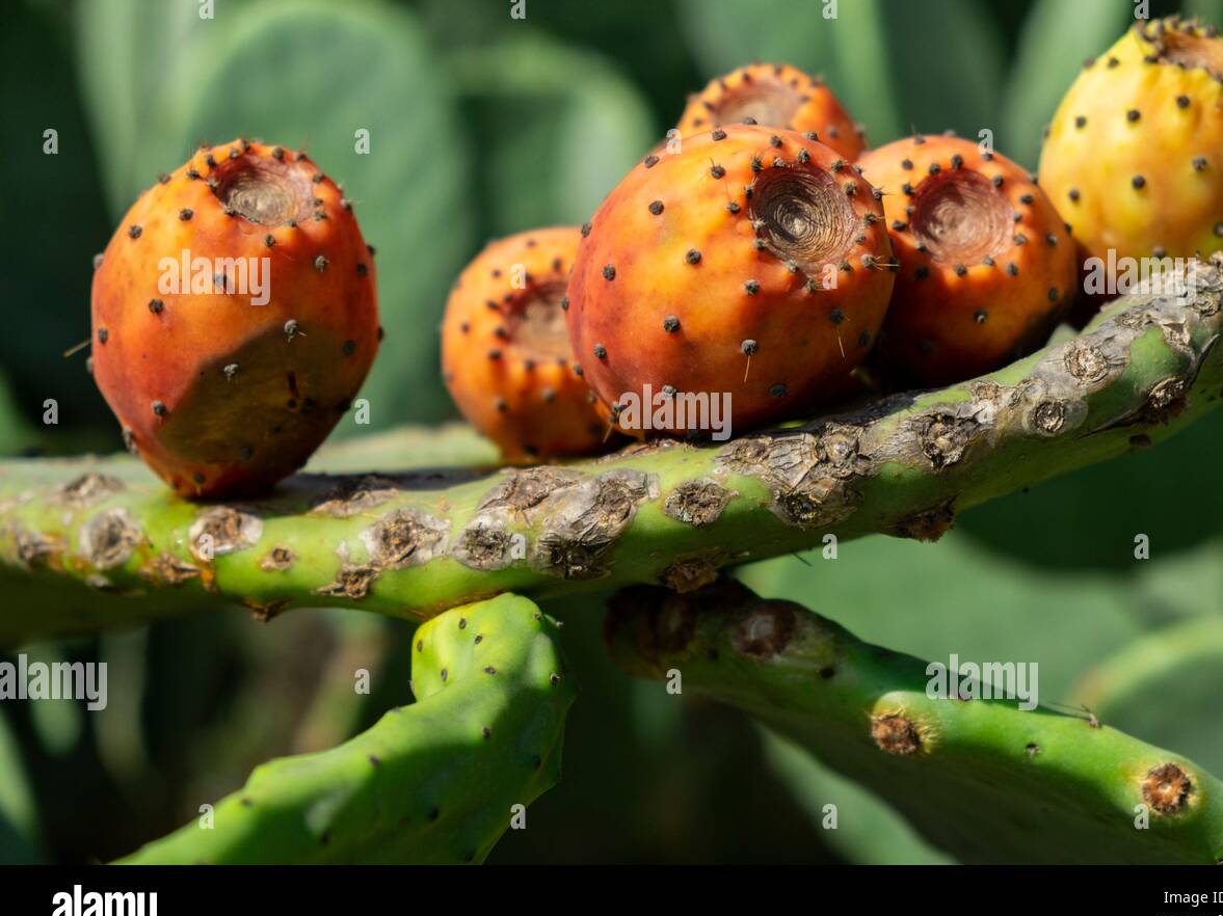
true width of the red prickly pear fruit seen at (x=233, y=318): 5.4 centimetres
